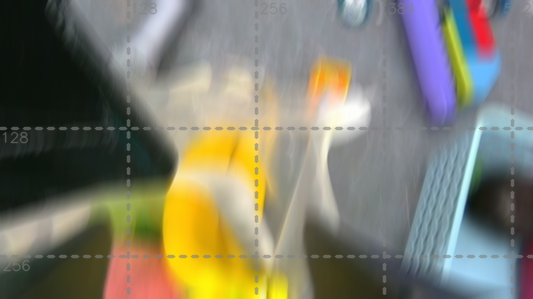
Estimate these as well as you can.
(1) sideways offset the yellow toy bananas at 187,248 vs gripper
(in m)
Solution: The left/right gap between the gripper fingers and the yellow toy bananas at 187,248 measures 0.01 meters to the left.
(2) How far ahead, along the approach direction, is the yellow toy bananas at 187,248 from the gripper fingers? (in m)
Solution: Moving straight along its axis, the tool tip reaches the level of the yellow toy bananas at 187,248 after 0.02 meters.
